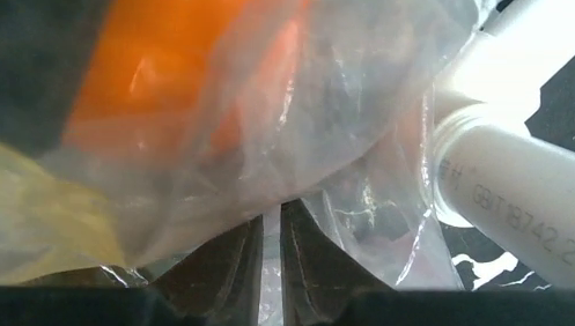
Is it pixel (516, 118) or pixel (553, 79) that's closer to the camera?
pixel (516, 118)
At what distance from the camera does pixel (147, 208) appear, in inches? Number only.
6.1
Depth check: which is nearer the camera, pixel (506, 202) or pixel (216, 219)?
pixel (506, 202)
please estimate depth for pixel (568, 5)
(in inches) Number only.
5.9
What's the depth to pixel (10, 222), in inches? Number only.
6.3
